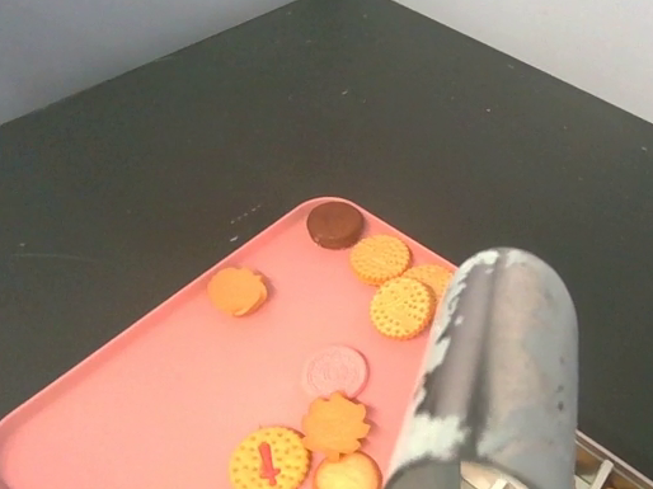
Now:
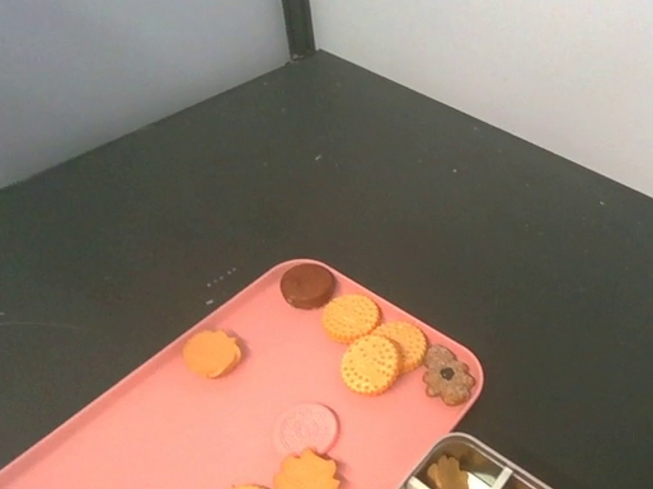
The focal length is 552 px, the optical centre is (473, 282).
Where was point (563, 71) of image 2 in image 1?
[609, 3]
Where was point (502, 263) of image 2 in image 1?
[538, 208]
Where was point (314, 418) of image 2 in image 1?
[343, 361]
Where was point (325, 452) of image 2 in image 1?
[355, 396]
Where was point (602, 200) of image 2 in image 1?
[644, 145]
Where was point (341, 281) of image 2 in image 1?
[370, 221]
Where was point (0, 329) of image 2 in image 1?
[22, 260]
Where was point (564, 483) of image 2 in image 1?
[601, 436]
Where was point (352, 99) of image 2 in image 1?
[380, 32]
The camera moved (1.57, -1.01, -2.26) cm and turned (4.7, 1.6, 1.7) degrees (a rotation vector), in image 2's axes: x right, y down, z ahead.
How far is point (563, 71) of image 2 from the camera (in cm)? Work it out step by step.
Match in image 1: (609, 3)
Lens distortion: small
With the camera's turn undone = (609, 3) rotated by (-4.7, -1.6, -1.7) degrees = (581, 56)
Parallax in x = 581 - 563 = 18 px
Pixels from centre = 581 - 473 = 108 px
Depth = (focal length × move right - pixels from centre × move ahead) / parallax = (552 × 1.57 - 108 × (-2.26)) / 18 = (866.64 - (-244.08)) / 18 = 1110.72 / 18 = 61.7 cm
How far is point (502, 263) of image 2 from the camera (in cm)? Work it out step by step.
Match in image 1: (538, 208)
Lens distortion: small
With the camera's turn undone = (538, 208) rotated by (-4.7, -1.6, -1.7) degrees = (520, 252)
Parallax in x = 520 - 502 = 18 px
Pixels from centre = 520 - 473 = 47 px
Depth = (focal length × move right - pixels from centre × move ahead) / parallax = (552 × 1.57 - 47 × (-2.26)) / 18 = (866.64 - (-106.22)) / 18 = 972.86 / 18 = 54.0 cm
